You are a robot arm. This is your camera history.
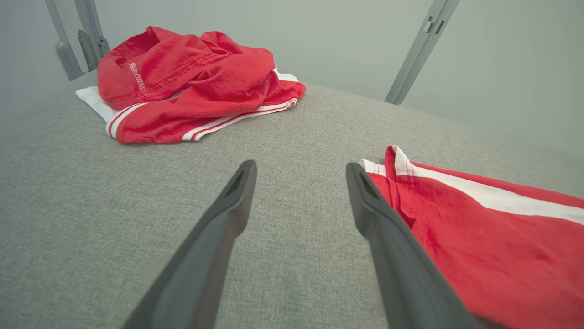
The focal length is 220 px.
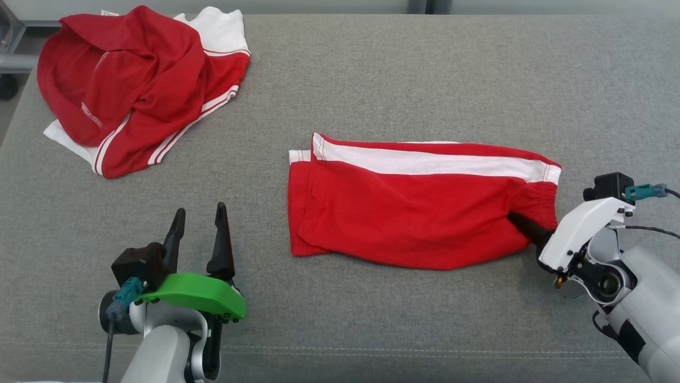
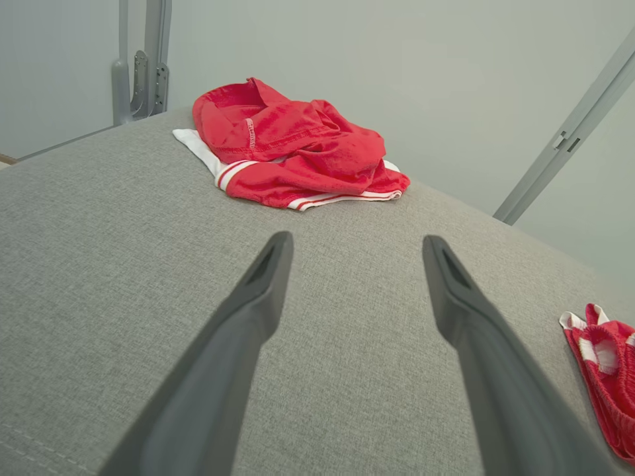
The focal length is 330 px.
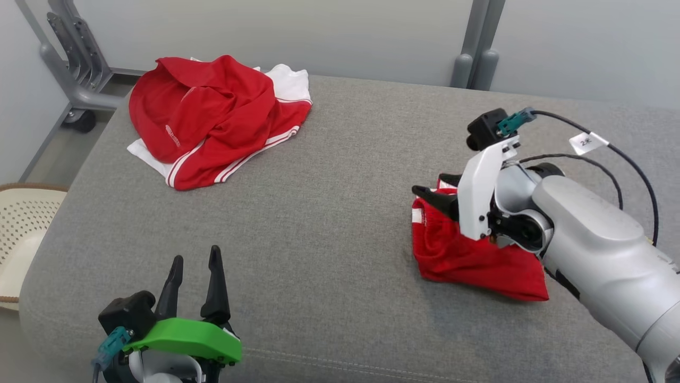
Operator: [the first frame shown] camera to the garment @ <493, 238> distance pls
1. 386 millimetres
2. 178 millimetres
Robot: 2
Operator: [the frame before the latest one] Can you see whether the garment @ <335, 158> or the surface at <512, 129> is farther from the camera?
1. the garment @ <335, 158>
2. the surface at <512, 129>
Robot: 2
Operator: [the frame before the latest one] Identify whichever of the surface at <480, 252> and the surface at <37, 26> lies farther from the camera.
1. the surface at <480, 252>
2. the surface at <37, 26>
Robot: 2
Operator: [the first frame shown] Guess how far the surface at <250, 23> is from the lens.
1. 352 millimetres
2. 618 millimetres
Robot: 2
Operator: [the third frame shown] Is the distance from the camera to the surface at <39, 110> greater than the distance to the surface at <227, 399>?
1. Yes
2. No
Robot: 1
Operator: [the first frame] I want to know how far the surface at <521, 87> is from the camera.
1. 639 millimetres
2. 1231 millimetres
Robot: 1
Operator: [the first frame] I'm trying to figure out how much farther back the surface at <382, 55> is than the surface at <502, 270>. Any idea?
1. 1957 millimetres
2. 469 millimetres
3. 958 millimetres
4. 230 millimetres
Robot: 2
